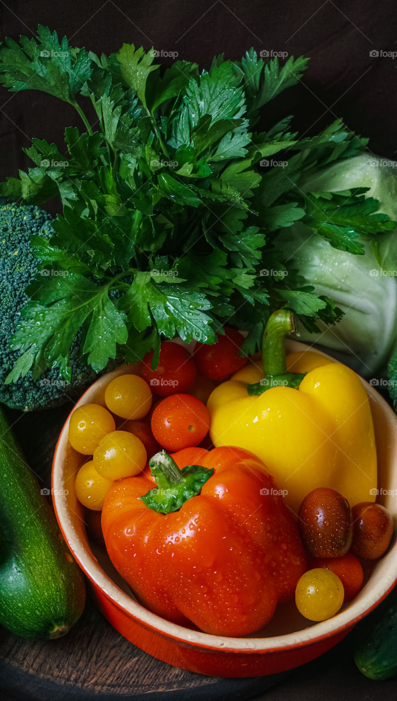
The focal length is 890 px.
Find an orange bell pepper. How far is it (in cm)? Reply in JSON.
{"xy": [205, 539], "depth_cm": 37.0}
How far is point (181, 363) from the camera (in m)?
0.451
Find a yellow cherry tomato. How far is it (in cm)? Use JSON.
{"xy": [120, 455], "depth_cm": 40.9}
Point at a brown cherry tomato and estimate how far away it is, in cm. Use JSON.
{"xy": [325, 523], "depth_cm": 39.2}
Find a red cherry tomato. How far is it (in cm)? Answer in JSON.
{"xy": [180, 422], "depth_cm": 42.2}
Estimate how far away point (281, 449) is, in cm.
41.8
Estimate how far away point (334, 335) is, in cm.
50.2
